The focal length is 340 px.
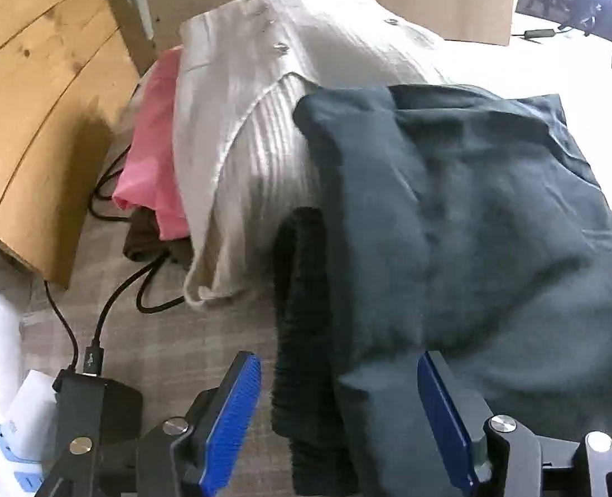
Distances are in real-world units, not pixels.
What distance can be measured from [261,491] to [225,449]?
14.3 cm

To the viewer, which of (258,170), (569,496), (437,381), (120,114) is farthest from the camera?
(120,114)

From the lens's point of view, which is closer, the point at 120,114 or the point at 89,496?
the point at 89,496

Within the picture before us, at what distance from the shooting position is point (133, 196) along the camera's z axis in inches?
8.34

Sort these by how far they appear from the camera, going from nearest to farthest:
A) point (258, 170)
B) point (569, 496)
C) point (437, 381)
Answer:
point (569, 496), point (437, 381), point (258, 170)

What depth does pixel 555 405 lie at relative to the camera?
12.6 centimetres

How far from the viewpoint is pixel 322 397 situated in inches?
6.16

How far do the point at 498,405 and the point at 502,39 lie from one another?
599 mm

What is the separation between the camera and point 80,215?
0.303 meters

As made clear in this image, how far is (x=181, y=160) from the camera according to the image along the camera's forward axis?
202 mm

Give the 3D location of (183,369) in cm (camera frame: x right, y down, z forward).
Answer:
(-8.9, 8.4, 22.3)

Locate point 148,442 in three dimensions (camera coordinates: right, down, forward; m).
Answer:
(-0.038, 0.043, 0.064)

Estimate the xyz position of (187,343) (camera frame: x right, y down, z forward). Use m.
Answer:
(-0.087, 0.067, 0.233)

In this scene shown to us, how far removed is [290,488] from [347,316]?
128mm

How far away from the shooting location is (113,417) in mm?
167

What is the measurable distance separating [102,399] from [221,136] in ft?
0.551

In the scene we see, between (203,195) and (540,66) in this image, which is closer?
(203,195)

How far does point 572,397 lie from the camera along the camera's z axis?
0.412 ft

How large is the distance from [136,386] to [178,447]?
19.1cm

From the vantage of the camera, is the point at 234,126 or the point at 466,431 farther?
the point at 234,126

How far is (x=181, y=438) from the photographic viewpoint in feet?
0.219

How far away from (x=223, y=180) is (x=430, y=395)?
147mm

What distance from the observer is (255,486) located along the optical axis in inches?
6.96
